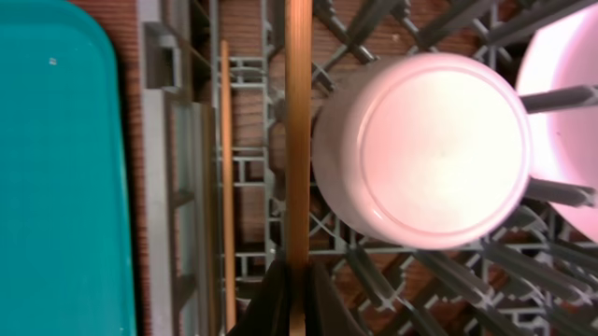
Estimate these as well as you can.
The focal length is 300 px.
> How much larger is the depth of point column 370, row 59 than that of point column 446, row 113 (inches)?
2.9 inches
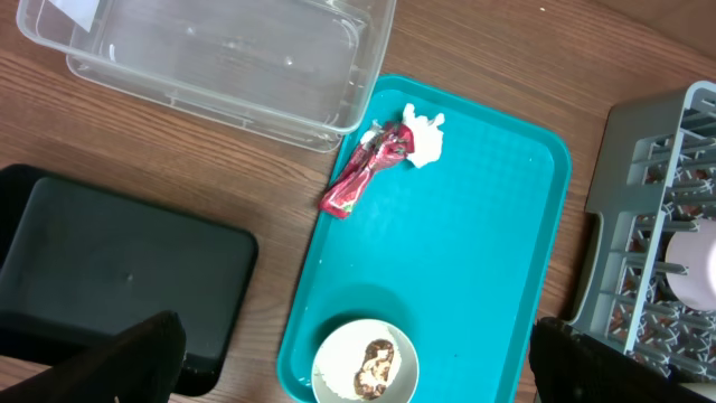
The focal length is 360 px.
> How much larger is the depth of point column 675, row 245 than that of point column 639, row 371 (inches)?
15.5 inches
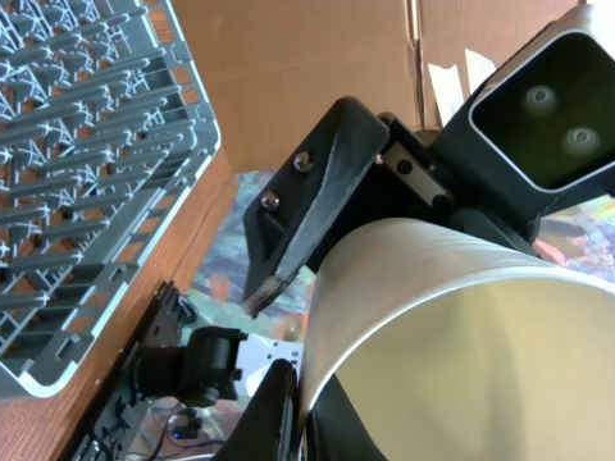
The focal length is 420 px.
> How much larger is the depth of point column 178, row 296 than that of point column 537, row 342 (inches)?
20.8 inches
